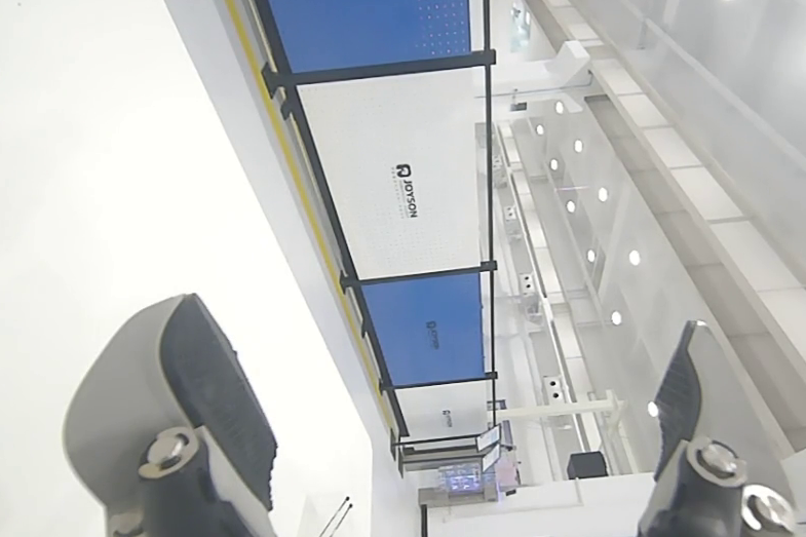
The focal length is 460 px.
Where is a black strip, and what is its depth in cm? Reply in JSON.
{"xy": [472, 60], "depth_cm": 217.3}
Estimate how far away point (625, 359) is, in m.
6.172
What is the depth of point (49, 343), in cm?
23.7
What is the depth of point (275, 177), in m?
2.167
